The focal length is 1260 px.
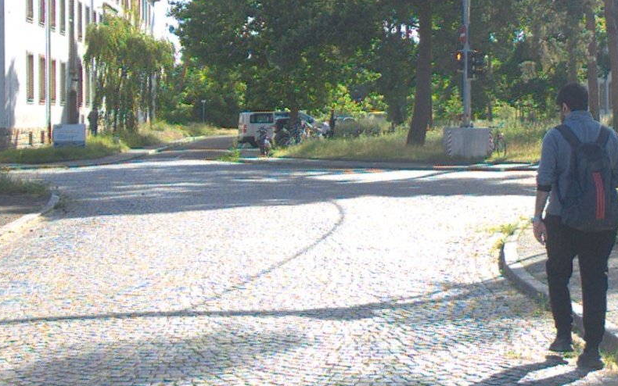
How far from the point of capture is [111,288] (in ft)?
38.2

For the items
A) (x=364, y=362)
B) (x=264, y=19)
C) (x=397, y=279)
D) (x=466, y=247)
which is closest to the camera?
(x=364, y=362)

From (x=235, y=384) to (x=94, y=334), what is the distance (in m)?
2.10

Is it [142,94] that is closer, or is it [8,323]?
[8,323]

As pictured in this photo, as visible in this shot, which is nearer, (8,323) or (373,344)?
(373,344)

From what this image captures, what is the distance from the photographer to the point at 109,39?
69.8m

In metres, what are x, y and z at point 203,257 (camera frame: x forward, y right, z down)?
(14.03, -1.16, 0.67)

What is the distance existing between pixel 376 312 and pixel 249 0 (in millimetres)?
49158

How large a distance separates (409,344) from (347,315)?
1.36 metres

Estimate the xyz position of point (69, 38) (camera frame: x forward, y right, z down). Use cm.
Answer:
(6711, -1271, -783)

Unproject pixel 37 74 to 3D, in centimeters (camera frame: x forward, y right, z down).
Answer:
(5831, -1247, -519)

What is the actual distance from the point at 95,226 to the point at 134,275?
623cm

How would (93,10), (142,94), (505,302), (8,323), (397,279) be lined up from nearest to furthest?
(8,323) → (505,302) → (397,279) → (142,94) → (93,10)

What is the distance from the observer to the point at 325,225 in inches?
708

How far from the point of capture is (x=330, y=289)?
1148 cm

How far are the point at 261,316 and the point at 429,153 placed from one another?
3142 centimetres

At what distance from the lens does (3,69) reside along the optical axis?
169ft

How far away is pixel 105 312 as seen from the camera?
10.2 m

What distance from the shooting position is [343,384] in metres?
7.43

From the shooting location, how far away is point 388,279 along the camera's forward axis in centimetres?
1237

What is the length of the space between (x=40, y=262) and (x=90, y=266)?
711 millimetres

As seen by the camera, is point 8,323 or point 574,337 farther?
point 8,323

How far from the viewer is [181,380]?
7602 mm
